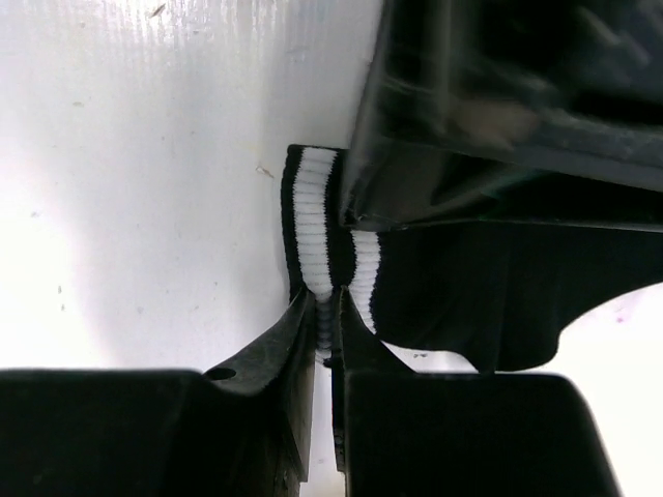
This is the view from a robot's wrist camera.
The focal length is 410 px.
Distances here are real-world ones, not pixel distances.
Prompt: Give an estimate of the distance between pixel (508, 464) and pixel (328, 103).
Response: I'd say 13.1 cm.

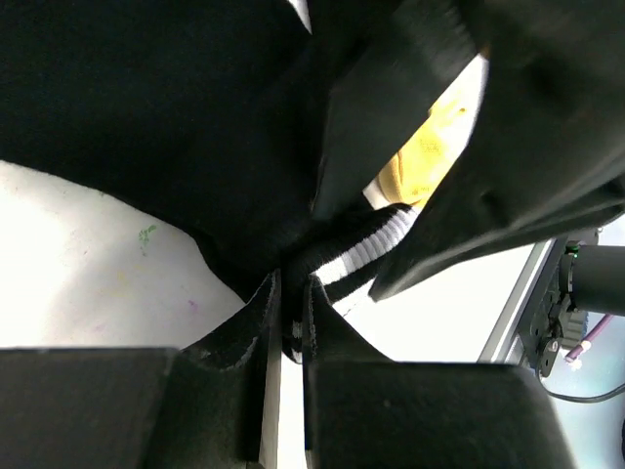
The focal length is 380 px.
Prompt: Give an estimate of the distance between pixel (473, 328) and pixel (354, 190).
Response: I'd say 17.8 cm.

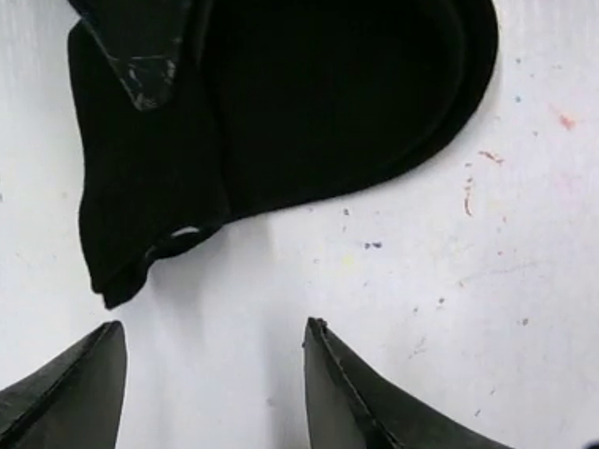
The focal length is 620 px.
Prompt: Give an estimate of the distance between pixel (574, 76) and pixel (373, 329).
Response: I'd say 11.4 cm.

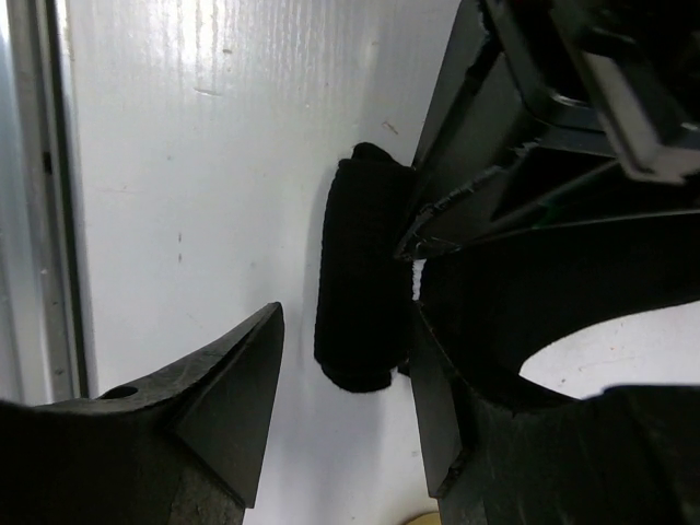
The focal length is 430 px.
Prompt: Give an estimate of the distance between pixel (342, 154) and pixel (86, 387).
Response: I'd say 13.9 cm.

